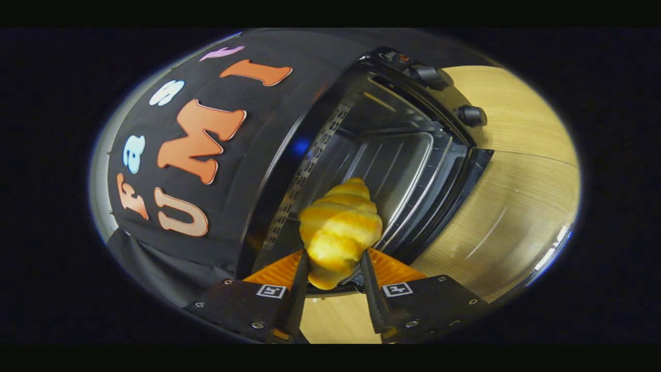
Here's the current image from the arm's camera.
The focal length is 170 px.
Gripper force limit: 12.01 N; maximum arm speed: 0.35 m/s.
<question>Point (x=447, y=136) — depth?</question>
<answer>14.9 centimetres</answer>
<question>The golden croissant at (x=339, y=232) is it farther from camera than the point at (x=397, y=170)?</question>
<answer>No</answer>
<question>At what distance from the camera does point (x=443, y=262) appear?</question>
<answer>15.7 centimetres</answer>
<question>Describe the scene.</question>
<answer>A two-fingered gripper holds a golden croissant in front of an open toaster oven. The oven sits on a light wooden surface, next to a black cloth with colourful letters on it. The view is a round fisheye image with black around it.</answer>
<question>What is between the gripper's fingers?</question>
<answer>A croissant</answer>
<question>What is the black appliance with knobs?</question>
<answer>A toaster oven</answer>
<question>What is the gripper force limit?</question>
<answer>The gripper force limit is 12.01 N.</answer>
